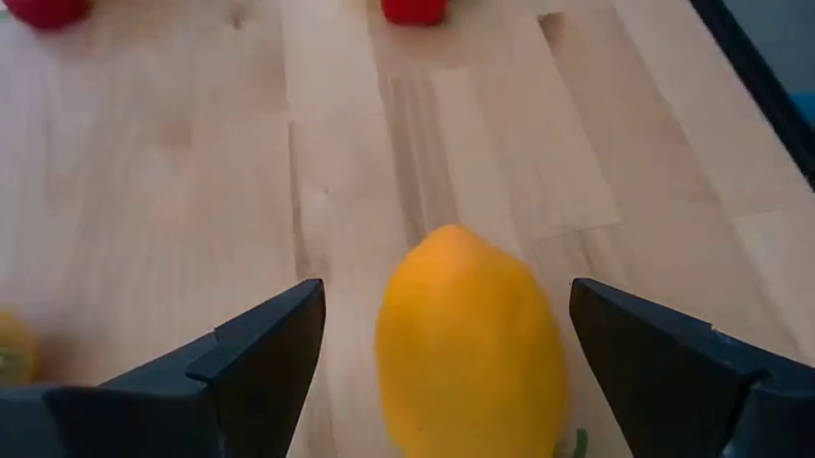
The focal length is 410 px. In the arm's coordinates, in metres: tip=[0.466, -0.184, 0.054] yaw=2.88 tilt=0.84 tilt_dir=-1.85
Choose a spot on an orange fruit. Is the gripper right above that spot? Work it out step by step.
Orange fruit: pixel (471, 337)
Where the gripper would land: (449, 305)
Offset right in the image ≈ 0.005 m
Offset up in the image ≈ -0.009 m
Image right, in the arm's axes = (cos(yaw), sin(yaw)) = (cos(2.88), sin(2.88)) = (-0.966, 0.259)
Image up, in the arm's axes = (-sin(yaw), cos(yaw)) = (-0.259, -0.966)
Move = offset right × image right + offset up × image up = 0.005 × (-0.966, 0.259) + (-0.009) × (-0.259, -0.966) = (-0.002, 0.010) m
Target = tip + move = (0.466, -0.184) + (-0.002, 0.010) = (0.464, -0.174) m
Length of the move = √((-0.002)² + 0.010²) = 0.010 m
Lined up (within 0.02 m)? 0.010 < 0.02, so yes
